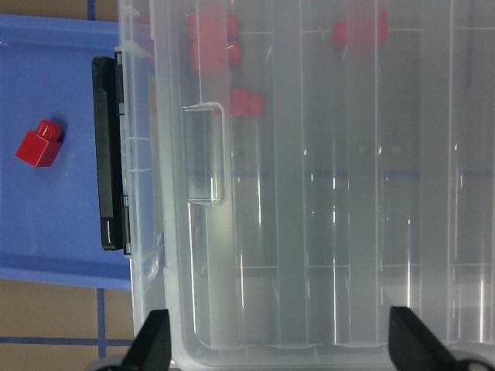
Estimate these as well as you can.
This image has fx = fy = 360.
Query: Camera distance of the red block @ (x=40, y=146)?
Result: 0.447 m.
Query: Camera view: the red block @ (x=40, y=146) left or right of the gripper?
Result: Left.
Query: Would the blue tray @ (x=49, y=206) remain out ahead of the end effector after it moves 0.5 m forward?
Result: No.
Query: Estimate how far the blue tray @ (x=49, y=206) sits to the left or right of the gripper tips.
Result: 0.285 m left.
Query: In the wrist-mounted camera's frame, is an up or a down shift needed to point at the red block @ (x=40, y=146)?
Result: Up.
